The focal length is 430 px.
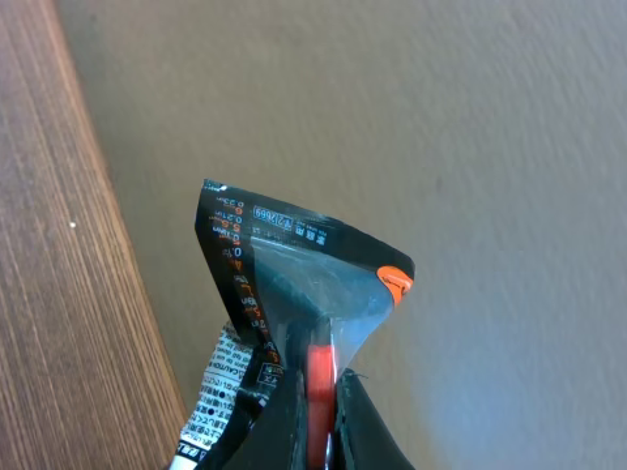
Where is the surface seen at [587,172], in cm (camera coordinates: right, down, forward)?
(11.2, -2.5, 16.9)

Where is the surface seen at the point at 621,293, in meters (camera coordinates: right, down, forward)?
(0.123, 0.023, 0.165)

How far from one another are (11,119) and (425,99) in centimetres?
19.9

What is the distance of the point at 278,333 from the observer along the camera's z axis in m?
0.098

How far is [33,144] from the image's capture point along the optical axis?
0.212 m

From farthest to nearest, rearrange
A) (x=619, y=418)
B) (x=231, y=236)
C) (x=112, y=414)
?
(x=112, y=414), (x=619, y=418), (x=231, y=236)

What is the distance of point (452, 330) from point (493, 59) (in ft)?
0.398

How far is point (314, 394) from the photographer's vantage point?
0.085 m

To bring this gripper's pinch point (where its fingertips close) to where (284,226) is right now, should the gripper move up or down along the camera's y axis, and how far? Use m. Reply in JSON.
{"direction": "up", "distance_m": 0.037}

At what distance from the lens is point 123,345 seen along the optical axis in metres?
0.212

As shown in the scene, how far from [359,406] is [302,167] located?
0.158m

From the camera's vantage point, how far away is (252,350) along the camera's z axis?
10.7cm

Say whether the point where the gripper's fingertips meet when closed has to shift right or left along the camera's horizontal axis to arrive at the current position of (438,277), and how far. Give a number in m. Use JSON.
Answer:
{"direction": "right", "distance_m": 0.055}

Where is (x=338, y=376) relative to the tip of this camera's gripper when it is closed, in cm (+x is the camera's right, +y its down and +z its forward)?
(0.3, -0.5, -0.8)

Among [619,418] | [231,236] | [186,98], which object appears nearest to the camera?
[231,236]

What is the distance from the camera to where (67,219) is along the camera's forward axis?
0.696 feet

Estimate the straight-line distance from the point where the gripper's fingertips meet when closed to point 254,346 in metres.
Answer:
0.021

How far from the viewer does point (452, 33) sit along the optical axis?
188mm

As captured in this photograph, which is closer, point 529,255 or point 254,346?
point 254,346

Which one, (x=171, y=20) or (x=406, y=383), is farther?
(x=171, y=20)

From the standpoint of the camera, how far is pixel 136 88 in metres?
0.257

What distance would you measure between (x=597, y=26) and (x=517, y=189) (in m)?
0.071

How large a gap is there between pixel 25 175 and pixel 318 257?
17.5cm

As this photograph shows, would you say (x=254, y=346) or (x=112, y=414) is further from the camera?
(x=112, y=414)

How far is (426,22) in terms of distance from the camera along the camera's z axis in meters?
0.193

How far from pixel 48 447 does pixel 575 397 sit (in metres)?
0.211

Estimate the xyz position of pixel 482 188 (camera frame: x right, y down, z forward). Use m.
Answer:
(0.075, -0.020, 0.185)
